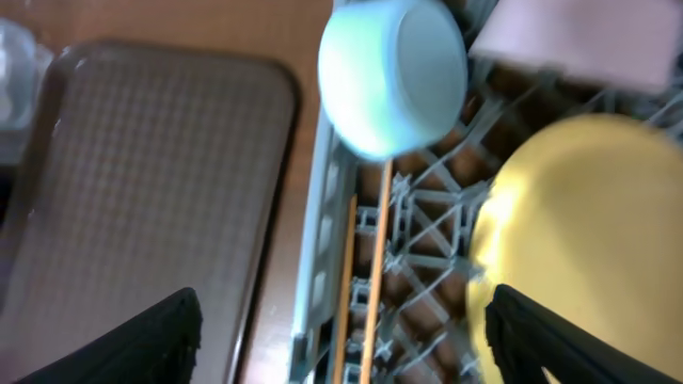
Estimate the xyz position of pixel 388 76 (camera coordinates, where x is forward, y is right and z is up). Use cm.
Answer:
(20.5, 3.0, 6.8)

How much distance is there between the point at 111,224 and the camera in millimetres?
366

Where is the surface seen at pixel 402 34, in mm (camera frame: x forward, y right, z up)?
(206, 39, 93)

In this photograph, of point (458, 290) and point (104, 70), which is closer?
point (458, 290)

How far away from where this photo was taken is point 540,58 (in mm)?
193

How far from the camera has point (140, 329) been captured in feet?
0.218

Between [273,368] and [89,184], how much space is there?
0.280 m

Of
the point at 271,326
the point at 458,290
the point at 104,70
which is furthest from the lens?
the point at 104,70

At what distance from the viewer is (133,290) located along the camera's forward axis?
353 millimetres

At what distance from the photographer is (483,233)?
25.8cm

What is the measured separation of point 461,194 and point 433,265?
6.3cm

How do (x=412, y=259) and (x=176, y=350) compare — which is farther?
(x=412, y=259)

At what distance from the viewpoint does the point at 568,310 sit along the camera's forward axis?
0.243m

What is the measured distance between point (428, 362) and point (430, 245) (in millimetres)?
97

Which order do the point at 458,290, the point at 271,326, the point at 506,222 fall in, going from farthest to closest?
the point at 271,326, the point at 458,290, the point at 506,222

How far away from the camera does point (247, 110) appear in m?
0.349

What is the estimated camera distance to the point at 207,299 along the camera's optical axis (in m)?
0.336

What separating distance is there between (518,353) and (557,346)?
1.6cm

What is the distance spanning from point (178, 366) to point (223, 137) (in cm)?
29.6

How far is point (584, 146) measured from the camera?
0.734ft

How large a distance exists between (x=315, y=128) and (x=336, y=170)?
9.5 cm

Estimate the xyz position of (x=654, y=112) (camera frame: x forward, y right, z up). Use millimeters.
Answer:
(269, 248, 61)

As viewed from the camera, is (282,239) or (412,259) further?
(282,239)
